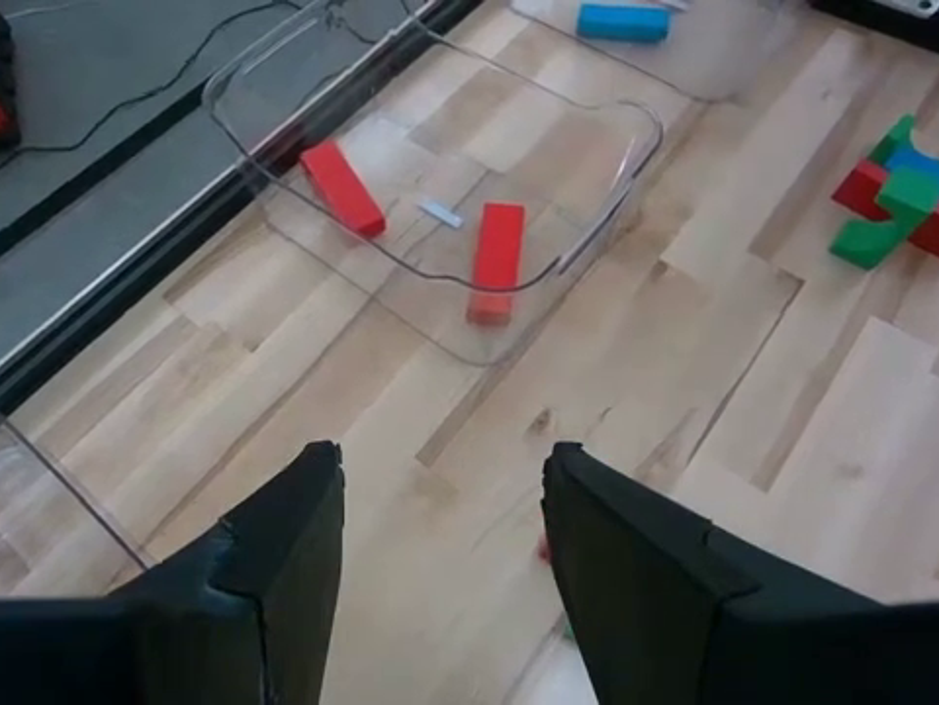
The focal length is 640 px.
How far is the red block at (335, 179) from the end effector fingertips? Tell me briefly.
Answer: roughly 39.6 cm
